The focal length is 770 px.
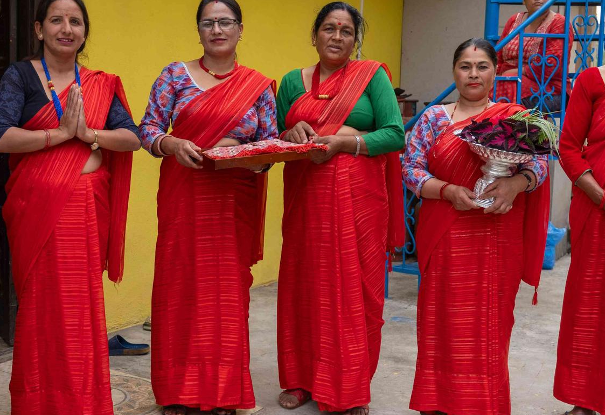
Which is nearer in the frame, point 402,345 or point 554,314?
point 402,345

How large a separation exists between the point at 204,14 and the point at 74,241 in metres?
1.16

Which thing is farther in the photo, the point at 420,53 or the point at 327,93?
the point at 420,53

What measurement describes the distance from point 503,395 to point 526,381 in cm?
95

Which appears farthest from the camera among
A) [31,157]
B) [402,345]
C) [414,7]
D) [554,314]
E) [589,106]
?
[414,7]

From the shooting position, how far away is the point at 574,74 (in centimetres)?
694

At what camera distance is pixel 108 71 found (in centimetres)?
497

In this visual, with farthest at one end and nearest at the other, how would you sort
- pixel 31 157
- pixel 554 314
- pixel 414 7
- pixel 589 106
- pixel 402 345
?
pixel 414 7 → pixel 554 314 → pixel 402 345 → pixel 589 106 → pixel 31 157

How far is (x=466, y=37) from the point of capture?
874 cm

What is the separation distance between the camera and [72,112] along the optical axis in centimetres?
302

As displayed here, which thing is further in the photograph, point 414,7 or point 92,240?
point 414,7

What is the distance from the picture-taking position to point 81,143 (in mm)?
3150

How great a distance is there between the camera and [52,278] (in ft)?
10.1

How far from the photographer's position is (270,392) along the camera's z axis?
13.3 feet

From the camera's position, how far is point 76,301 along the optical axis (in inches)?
123

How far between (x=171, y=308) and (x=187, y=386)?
0.37 metres

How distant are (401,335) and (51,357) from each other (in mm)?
2875

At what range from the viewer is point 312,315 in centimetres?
366

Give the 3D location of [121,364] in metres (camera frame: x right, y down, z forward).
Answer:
(-1.06, 0.92, 4.46)

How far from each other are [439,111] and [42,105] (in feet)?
5.86

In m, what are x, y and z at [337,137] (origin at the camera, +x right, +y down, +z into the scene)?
(0.15, -0.31, 3.49)

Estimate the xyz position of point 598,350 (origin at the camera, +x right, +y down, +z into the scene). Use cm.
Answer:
(135, 66, 368)

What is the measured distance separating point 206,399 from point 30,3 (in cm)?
248
